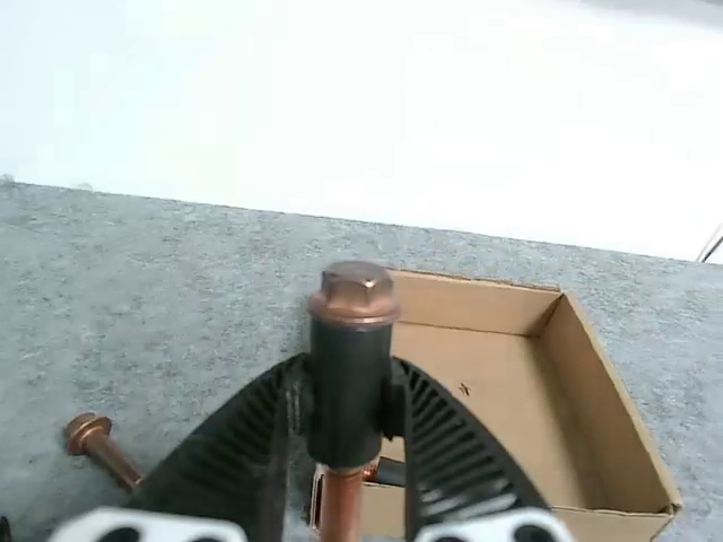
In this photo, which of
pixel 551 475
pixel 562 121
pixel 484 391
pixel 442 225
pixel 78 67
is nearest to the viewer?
pixel 551 475

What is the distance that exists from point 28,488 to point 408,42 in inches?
14.48

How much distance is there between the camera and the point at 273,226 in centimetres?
43.7

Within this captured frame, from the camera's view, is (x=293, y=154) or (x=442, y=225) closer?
(x=293, y=154)

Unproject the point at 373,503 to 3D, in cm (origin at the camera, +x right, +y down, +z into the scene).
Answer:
(0.0, 9.3, 20.6)

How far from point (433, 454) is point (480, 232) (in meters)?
0.415

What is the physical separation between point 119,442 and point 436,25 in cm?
35.0

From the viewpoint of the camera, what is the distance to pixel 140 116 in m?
0.412

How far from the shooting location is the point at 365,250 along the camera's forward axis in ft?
1.409

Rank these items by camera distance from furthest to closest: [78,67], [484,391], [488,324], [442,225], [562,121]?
[442,225] > [562,121] > [78,67] > [488,324] > [484,391]

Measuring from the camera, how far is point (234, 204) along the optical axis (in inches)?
18.05

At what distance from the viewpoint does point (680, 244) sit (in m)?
0.517

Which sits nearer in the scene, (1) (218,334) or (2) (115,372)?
(2) (115,372)

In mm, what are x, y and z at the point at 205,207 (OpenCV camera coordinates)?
(-148, -56, 447)

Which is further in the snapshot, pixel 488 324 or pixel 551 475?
pixel 488 324

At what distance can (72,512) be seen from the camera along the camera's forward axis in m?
0.208

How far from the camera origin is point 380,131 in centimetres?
43.2

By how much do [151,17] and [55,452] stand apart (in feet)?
0.998

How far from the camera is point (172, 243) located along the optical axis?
39.1cm

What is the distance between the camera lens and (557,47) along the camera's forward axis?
406mm

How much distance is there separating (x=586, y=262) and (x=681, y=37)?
0.198 meters

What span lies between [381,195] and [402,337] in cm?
17.2

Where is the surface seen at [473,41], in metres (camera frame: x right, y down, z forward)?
(0.078, -0.180, 0.399)
